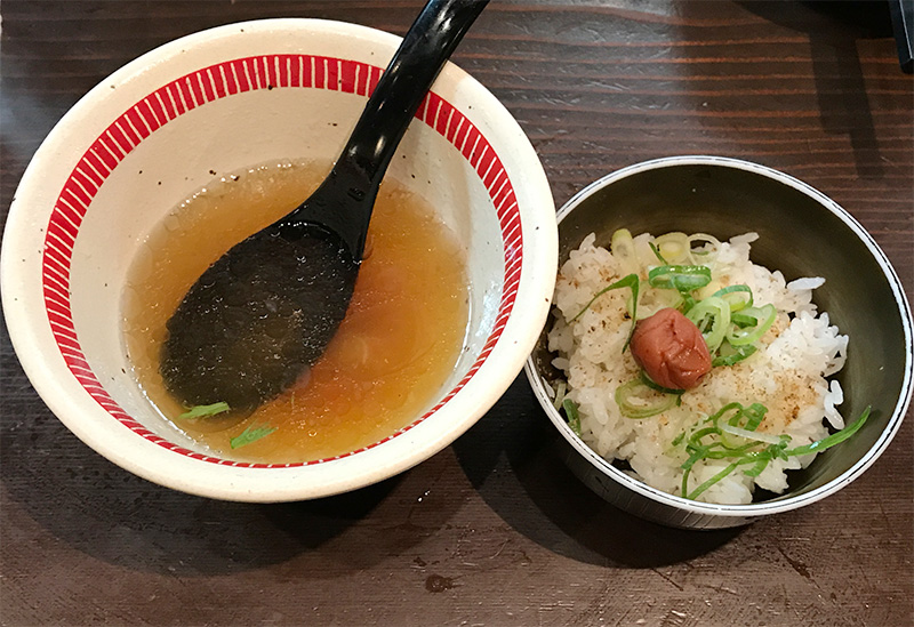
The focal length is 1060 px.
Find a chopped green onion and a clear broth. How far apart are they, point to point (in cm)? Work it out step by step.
Chopped green onion: at (831, 437), depth ≈ 29.8 cm
Clear broth: at (367, 340), depth ≈ 31.2 cm
Offset in the image plane ≈ 13.4 cm
Depth offset = 31.2 - 29.8 = 1.4 cm
Total distance = sqrt(offset in the image plane^2 + depth offset^2) = sqrt(13.4^2 + 1.4^2) = 13.5 cm
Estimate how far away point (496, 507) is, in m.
0.31
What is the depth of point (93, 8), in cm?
39.4
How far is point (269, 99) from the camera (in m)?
0.31
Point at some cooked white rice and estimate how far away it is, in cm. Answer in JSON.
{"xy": [743, 382], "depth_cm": 31.6}
